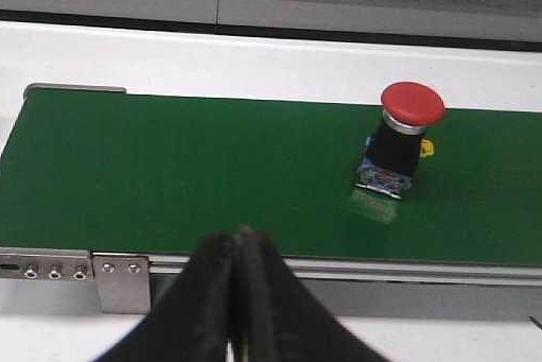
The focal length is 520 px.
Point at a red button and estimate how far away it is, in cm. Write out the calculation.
Pixel: (414, 104)
Edge pixels: (382, 104), (442, 104)
Size in the image = 442 - 382 = 60 px
True size ≈ 3.7 cm
Distance = focal length × true size / size in the image = 520 × 3.7 / 60 = 32.1 cm
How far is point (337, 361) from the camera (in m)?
0.066
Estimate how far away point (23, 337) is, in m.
0.344
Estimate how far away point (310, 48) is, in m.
0.604
